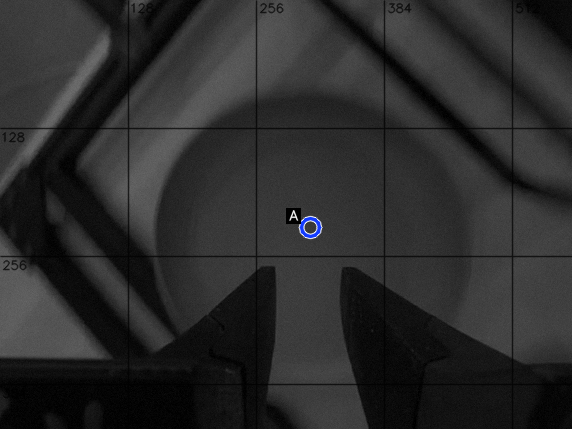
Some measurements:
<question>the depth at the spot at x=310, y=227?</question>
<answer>25.5cm</answer>
